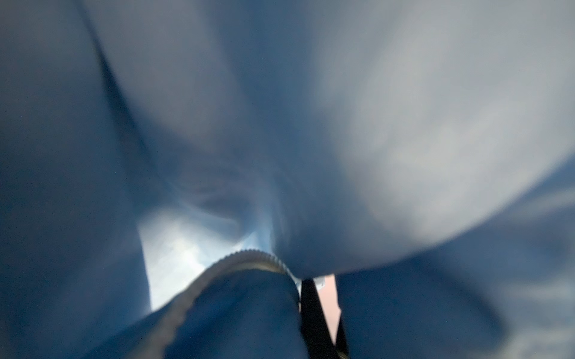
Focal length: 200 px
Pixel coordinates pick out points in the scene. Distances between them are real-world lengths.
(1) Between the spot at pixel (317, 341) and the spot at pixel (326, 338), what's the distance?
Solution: 0.3cm.
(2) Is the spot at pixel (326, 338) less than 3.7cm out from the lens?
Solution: No.
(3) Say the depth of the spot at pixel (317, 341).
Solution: 6.3cm.
